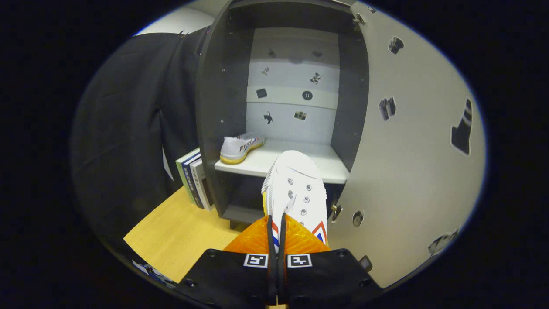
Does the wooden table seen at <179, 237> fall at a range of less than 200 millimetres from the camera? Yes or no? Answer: No
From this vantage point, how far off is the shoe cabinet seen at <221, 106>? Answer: 329 millimetres
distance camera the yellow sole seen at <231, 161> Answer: 338 millimetres
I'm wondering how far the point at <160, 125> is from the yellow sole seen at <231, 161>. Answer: 719 millimetres
